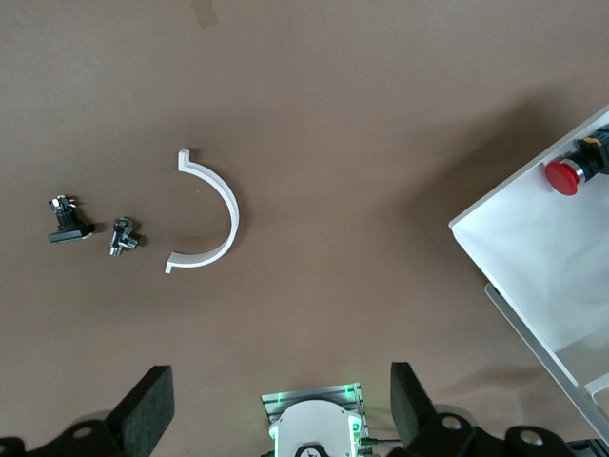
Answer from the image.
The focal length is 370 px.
[INFO] closer to camera (the button at (564, 175) vs the drawer at (532, 267)): The button
[INFO] depth separation the spot at (63, 42) to the spot at (143, 202): 9 centimeters
[INFO] measured depth of the spot at (567, 280): 48 centimeters
[INFO] estimated depth of the spot at (574, 172): 38 centimeters
[INFO] dist the drawer at (532, 267) to the button at (564, 175): 14 centimeters
[INFO] measured depth of the spot at (227, 230): 55 centimeters
[INFO] depth of the spot at (238, 227): 55 centimeters
[INFO] the spot at (143, 202) to the spot at (238, 227) straight line: 14 centimeters
